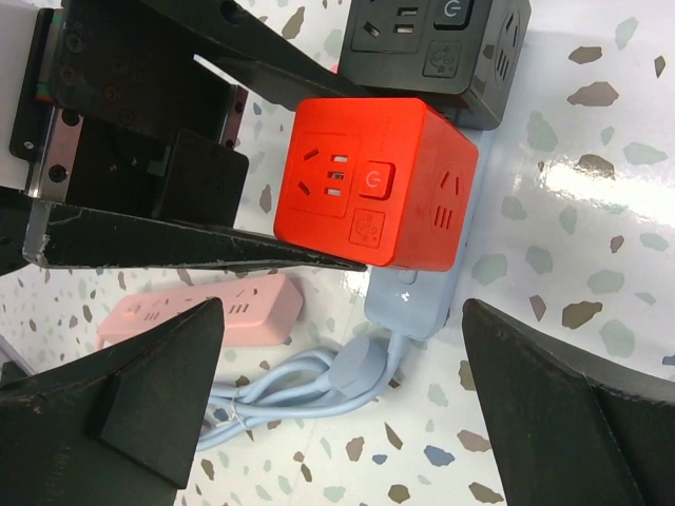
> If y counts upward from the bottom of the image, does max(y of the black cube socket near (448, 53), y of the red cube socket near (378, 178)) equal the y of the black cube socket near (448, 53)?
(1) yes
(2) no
(1) yes
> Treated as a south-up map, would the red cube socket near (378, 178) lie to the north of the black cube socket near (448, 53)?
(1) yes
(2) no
(1) yes
